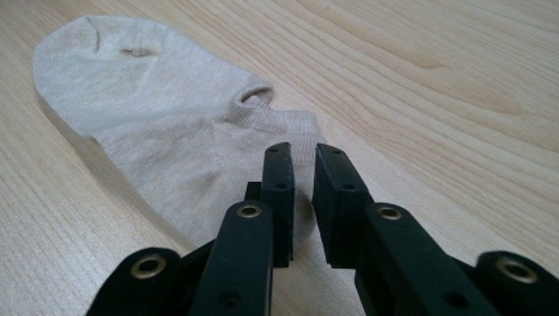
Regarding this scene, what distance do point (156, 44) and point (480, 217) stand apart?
18.5cm

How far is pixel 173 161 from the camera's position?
0.108 metres

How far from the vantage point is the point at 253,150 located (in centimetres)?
11.7

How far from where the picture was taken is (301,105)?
6.04 inches

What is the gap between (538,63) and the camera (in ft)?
0.598

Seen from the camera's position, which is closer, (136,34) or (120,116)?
(120,116)

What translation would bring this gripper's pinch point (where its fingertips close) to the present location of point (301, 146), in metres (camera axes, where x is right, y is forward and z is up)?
(0.001, 0.012, 0.013)

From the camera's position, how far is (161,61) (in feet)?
0.492

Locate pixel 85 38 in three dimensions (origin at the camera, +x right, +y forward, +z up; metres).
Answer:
(-0.110, 0.161, 0.068)

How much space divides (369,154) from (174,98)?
0.319 feet

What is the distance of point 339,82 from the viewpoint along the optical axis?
0.164 meters

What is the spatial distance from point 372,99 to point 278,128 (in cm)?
6.5

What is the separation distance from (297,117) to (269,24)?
0.089 metres

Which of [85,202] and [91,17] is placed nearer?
[85,202]

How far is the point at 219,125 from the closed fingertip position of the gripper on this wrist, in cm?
4.2

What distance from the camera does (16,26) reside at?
171mm

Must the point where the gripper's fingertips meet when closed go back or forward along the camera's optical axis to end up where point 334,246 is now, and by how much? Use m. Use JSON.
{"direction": "back", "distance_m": 0.035}

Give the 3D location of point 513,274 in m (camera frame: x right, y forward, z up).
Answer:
(0.043, 0.052, -0.021)

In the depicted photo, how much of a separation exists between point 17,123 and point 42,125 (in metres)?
0.012

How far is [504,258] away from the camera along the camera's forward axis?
5.5cm

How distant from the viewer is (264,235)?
6.2 centimetres

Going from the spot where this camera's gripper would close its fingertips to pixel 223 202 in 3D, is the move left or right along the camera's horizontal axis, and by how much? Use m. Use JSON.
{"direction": "left", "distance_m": 0.028}

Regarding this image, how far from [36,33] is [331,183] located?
7.91 inches

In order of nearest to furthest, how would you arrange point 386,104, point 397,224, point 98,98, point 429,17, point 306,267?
point 397,224, point 306,267, point 98,98, point 386,104, point 429,17

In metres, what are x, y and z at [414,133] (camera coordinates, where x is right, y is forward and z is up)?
(0.071, 0.148, 0.013)

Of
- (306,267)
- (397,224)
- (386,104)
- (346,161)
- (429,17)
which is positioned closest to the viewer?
(397,224)
